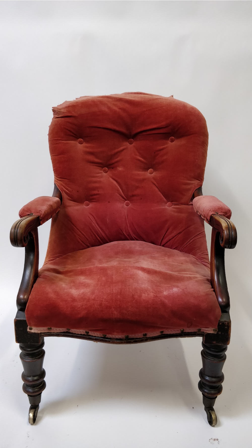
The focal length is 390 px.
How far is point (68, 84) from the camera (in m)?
1.73
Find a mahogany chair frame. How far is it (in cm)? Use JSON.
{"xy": [209, 341], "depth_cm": 109.1}
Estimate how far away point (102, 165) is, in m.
1.49
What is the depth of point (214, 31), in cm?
167.5
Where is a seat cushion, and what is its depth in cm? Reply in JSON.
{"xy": [123, 293], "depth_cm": 104.2}
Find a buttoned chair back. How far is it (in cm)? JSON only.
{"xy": [128, 173], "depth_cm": 148.1}
